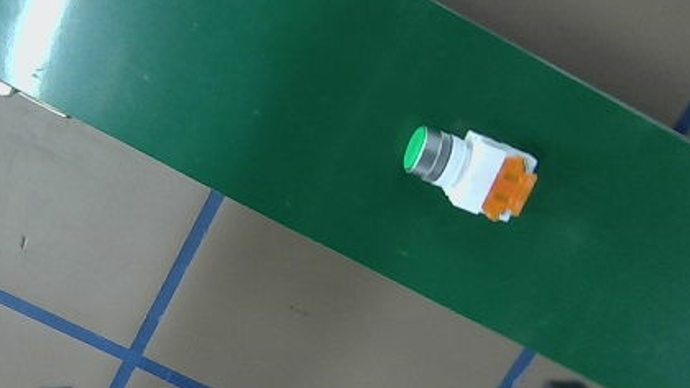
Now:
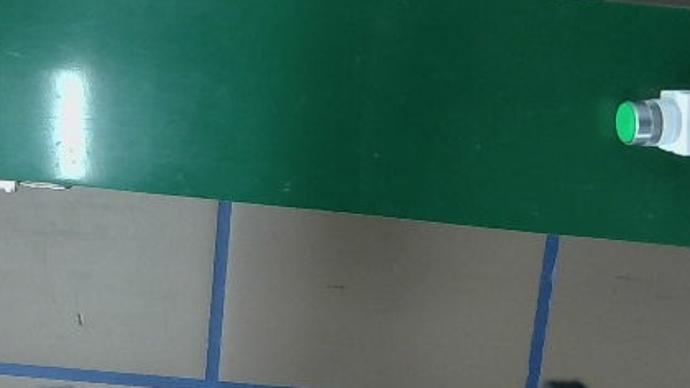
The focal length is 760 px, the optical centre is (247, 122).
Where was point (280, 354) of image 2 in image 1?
[214, 353]
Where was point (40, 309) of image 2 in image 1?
out of view
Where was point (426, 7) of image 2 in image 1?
[532, 86]
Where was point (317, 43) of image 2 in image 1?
[403, 77]
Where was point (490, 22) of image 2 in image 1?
[589, 129]
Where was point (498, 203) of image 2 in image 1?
[510, 311]
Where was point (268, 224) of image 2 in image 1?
[258, 224]
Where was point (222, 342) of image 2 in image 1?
[161, 320]
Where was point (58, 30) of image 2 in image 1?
out of view
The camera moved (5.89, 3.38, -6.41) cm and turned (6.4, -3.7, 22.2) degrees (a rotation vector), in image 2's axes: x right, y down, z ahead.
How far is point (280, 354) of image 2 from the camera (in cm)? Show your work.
Match in image 1: (214, 353)
Lens distortion: small
Corrected for the turn = (214, 353) rotated by (-6.4, 3.7, -22.2) degrees = (372, 434)
Disparity in x = 372 − 280 = 92 px
Pixels from centre = 372 − 247 = 125 px
Depth = (focal length × move right − pixels from centre × move ahead) / disparity = (760 × 5.89 − 125 × (-6.41)) / 92 = (4476.4 − (-801.25)) / 92 = 5277.65 / 92 = 57.4 cm
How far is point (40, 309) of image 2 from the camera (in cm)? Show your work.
Match in image 1: out of view, so can't triangulate
Depth ≈ 56.9 cm
